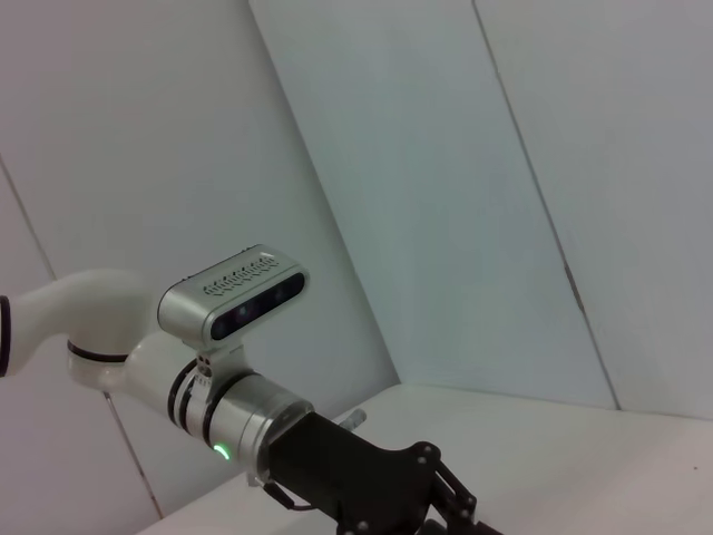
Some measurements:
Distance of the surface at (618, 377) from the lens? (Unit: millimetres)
658 millimetres or so.
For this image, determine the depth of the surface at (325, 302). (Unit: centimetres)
100.8 centimetres, roughly.
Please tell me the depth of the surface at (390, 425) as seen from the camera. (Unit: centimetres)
Looks like 85.3 centimetres.
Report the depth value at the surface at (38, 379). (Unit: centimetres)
That's 81.3 centimetres.
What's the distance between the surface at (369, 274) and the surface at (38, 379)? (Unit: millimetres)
approx 446 millimetres
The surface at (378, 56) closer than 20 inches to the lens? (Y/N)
N.
